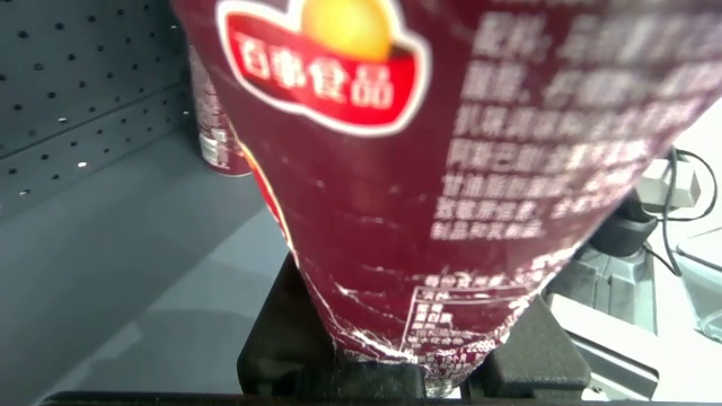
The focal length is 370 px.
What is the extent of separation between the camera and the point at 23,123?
0.844 ft

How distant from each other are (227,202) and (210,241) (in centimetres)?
5.0

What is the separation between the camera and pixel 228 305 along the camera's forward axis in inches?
11.59

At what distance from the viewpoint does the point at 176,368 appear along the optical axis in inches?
9.96

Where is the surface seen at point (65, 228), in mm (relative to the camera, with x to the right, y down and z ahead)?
(-237, 17, 296)

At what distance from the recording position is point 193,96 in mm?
388

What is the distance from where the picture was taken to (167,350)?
0.259m

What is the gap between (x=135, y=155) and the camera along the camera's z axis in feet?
1.182

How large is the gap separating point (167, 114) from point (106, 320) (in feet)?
0.680

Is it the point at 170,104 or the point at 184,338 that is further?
the point at 170,104

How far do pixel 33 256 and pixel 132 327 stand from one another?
9.6cm

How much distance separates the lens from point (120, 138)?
335 millimetres

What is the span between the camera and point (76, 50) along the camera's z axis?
262 millimetres

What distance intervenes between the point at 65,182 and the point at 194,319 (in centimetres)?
16.4

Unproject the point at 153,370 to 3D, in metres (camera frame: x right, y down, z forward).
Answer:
(-0.140, 0.110, 0.248)

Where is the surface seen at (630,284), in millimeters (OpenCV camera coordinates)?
(284, 82, 388)

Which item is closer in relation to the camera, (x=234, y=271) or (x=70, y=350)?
(x=70, y=350)

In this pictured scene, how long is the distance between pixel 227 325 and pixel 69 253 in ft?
0.443

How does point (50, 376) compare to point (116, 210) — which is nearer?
point (50, 376)

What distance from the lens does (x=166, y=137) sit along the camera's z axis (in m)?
0.385

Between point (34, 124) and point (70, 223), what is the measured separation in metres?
0.081
